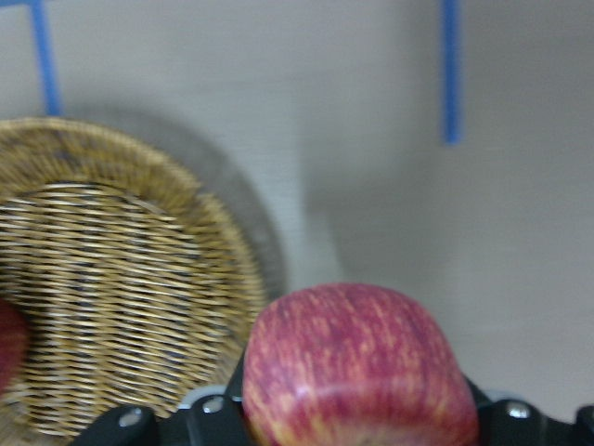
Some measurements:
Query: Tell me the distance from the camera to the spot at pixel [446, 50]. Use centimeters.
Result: 24.2 centimeters.
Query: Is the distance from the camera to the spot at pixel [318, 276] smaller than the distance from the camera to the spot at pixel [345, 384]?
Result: No.
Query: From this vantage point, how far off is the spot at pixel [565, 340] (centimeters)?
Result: 26.3 centimeters.
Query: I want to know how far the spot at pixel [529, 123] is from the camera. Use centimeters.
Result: 24.5 centimeters.
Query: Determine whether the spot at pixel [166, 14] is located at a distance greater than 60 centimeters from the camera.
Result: No.
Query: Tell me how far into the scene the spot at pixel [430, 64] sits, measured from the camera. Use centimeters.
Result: 24.4 centimeters.
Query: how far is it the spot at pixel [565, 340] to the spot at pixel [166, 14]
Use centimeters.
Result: 30.8 centimeters.
